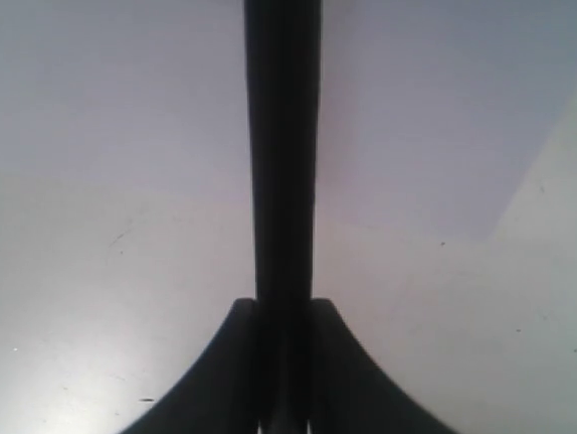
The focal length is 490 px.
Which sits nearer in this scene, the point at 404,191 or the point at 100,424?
the point at 404,191

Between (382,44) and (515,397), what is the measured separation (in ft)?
0.555

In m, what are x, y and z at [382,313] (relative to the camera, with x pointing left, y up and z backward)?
(-0.034, -0.035, -0.183)

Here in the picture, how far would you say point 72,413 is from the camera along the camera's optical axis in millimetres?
229

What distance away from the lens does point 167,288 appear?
0.580ft

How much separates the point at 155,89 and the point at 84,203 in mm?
48

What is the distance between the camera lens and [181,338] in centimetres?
19.5

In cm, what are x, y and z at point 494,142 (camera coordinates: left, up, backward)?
(-5.6, 2.0, -13.7)

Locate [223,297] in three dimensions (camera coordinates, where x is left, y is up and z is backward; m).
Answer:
(0.023, -0.029, -0.179)

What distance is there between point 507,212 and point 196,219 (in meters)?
0.096

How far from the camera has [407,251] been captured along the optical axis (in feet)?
0.537

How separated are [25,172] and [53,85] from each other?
0.106ft

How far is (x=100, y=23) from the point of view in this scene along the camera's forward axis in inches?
4.66

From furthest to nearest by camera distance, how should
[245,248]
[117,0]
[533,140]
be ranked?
[245,248]
[533,140]
[117,0]

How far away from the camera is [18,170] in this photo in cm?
14.6

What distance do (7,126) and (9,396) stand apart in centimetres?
14.1

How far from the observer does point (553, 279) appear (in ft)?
0.561

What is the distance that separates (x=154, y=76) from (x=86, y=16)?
0.066 ft

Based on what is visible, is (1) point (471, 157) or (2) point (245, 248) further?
(2) point (245, 248)

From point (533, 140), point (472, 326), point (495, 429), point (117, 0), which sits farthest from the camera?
point (495, 429)

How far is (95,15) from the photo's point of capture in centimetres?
11.7

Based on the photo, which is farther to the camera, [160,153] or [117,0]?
[160,153]

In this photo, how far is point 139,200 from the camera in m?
0.152
